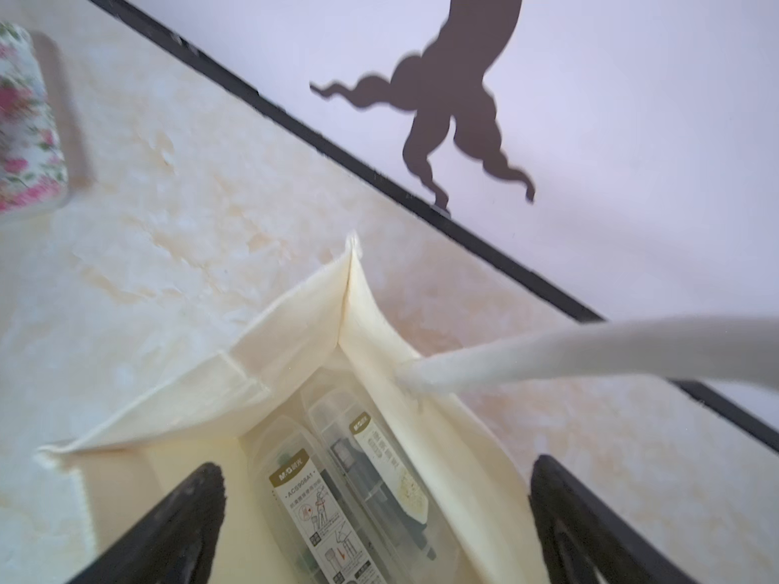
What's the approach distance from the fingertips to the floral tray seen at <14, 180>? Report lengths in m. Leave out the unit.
0.212
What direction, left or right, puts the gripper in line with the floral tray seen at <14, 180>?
left
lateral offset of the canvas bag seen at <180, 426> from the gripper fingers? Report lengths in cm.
left: 7.6
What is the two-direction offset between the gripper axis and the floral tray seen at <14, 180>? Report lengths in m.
left: 0.294, up: 0.040
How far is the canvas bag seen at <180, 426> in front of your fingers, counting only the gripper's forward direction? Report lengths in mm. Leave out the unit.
30
